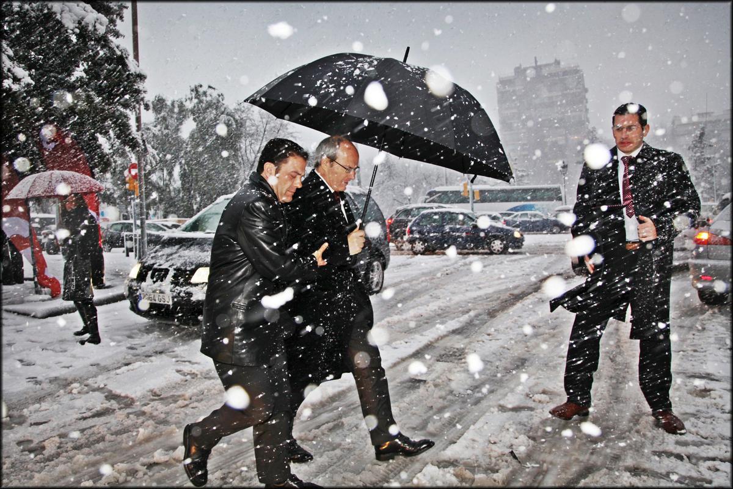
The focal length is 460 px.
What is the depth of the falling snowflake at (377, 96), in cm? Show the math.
Edge pixels: (376, 81), (376, 110)
Physical size ≈ 16.5 cm
Size in pixels = 110 − 81 = 29 px
Distance = focal length × physical size / size in pixels = 460 × 16.5 / 29 = 261.7 cm
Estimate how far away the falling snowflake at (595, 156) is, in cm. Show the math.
Edge pixels: (583, 156), (610, 156)
Physical size ≈ 19.0 cm
Size in pixels = 610 − 583 = 27 px
Distance = focal length × physical size / size in pixels = 460 × 19.0 / 27 = 323.7 cm
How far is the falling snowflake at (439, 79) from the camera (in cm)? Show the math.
Edge pixels: (439, 65), (439, 96)
Physical size ≈ 20.1 cm
Size in pixels = 96 − 65 = 31 px
Distance = focal length × physical size / size in pixels = 460 × 20.1 / 31 = 298.3 cm
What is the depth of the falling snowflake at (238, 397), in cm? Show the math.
Edge pixels: (224, 397), (249, 397)
Physical size ≈ 12.0 cm
Size in pixels = 249 − 224 = 25 px
Distance = focal length × physical size / size in pixels = 460 × 12.0 / 25 = 220.8 cm
